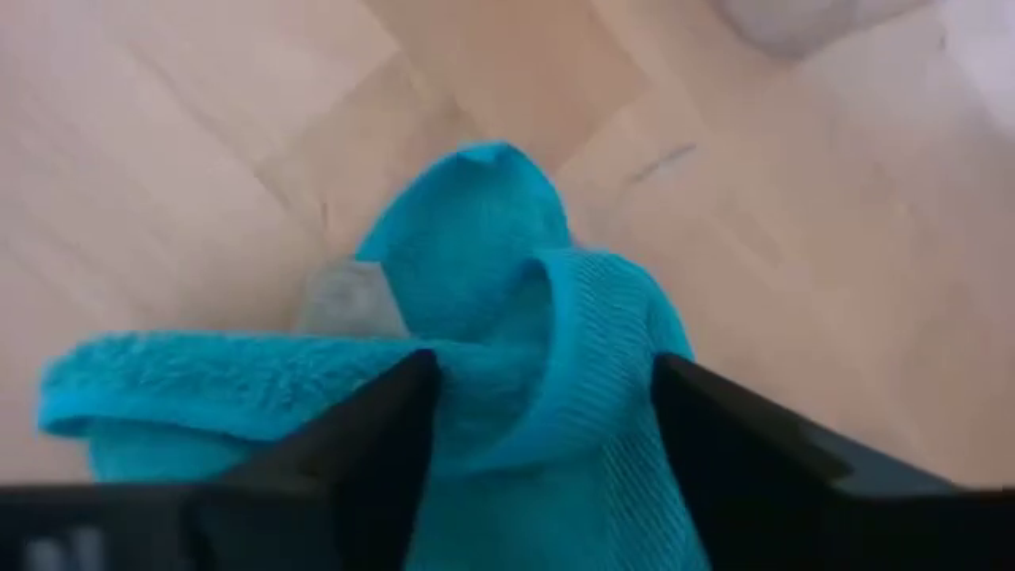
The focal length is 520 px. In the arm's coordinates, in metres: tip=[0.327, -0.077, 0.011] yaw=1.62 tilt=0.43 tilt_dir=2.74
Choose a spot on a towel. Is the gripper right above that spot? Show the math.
Towel: at (524, 302)
Going straight down, the gripper lands at: (559, 374)
Offset right in the image ~ -0.007 m
Offset up in the image ~ 0.015 m
Image right, in the arm's axes = (cos(yaw), sin(yaw)) = (cos(1.62), sin(1.62)) = (-0.049, 0.999)
Image up, in the arm's axes = (-sin(yaw), cos(yaw)) = (-0.999, -0.049)
Move = offset right * image right + offset up * image up = -0.007 * (-0.049, 0.999) + 0.015 * (-0.999, -0.049) = (-0.015, -0.008) m
Target = tip + move = (0.327, -0.077) + (-0.015, -0.008) = (0.312, -0.085) m
Distance to move = sqrt((-0.015)**2 + (-0.008)**2) = 0.017 m
Lined up (within 0.02 m)? 0.017 < 0.02, so yes
